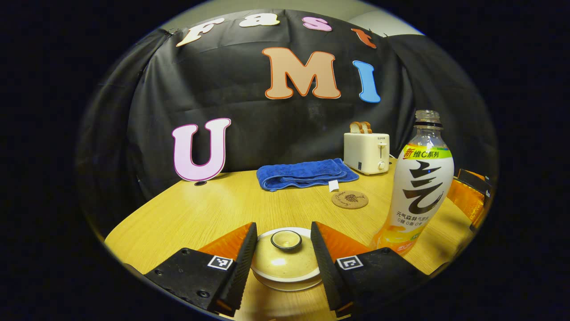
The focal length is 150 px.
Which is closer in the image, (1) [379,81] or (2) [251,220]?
(2) [251,220]

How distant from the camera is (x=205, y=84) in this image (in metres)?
0.471

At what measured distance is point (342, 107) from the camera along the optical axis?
0.584 meters

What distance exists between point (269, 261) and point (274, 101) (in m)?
0.598

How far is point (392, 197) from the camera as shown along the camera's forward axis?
0.316 ft

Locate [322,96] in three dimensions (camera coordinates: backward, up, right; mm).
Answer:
(-558, 340, 173)

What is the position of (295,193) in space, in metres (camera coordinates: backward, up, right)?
(-0.369, -0.091, 0.032)

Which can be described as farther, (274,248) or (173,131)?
(173,131)

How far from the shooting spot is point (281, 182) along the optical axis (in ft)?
1.362

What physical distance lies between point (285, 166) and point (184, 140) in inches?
18.55

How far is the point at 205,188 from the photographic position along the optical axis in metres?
0.429

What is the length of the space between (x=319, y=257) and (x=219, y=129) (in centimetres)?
60.7

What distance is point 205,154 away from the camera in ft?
1.874

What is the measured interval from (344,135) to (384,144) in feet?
0.737

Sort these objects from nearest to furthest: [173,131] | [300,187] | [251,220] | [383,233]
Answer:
[383,233] < [251,220] < [300,187] < [173,131]

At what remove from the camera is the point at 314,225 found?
0.449 feet

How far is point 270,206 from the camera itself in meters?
0.308

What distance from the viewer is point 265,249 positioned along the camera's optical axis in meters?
0.110

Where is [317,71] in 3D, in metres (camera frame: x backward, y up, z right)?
(-0.515, 0.480, 0.156)

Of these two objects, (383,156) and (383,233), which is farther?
(383,156)

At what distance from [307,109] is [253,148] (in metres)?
0.302

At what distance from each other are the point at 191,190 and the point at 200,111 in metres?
0.377

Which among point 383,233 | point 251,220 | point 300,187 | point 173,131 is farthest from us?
point 173,131
